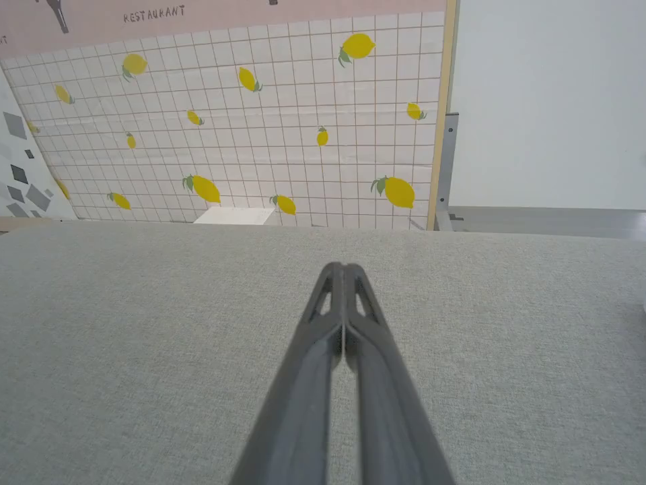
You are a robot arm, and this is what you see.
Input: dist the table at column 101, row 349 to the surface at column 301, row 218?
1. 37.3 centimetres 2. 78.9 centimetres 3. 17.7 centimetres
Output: 2
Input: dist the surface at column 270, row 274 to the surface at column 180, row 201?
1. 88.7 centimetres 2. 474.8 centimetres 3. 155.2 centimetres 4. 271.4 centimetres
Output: 1
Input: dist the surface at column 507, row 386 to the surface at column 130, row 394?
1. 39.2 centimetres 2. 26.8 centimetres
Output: 2
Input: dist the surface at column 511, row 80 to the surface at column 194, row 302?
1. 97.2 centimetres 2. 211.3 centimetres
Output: 1
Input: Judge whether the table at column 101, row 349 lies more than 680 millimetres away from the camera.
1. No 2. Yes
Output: 1
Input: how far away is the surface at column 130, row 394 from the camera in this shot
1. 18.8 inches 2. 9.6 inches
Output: 2
